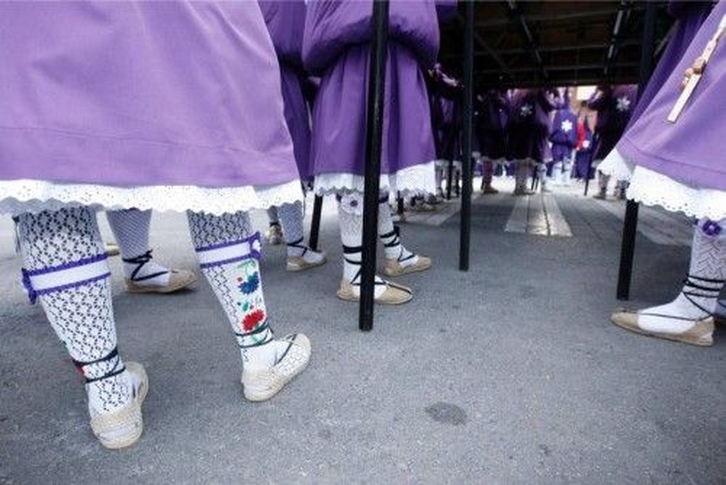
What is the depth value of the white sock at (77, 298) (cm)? Roughly 100.4 centimetres.
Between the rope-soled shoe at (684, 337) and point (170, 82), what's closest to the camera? Point (170, 82) is closer.
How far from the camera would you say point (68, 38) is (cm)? I'd estimate 89.2 centimetres.
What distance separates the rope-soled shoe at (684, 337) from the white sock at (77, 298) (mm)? ~1420 millimetres
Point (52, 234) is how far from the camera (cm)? About 98.4 centimetres from the camera.
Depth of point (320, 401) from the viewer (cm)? It's roughly 117.3 centimetres from the lens.
